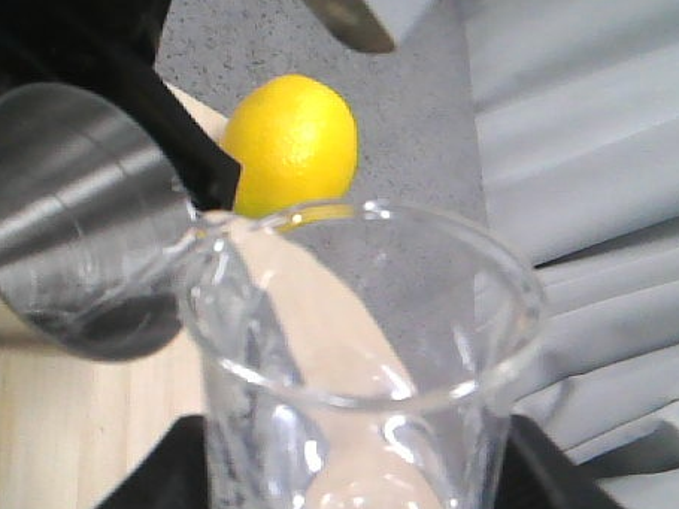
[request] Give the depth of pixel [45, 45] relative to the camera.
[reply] 15.5 centimetres
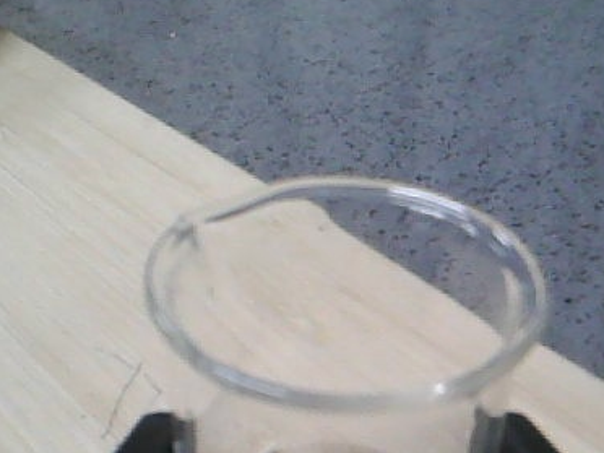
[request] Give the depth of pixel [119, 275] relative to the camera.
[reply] 19.5 centimetres
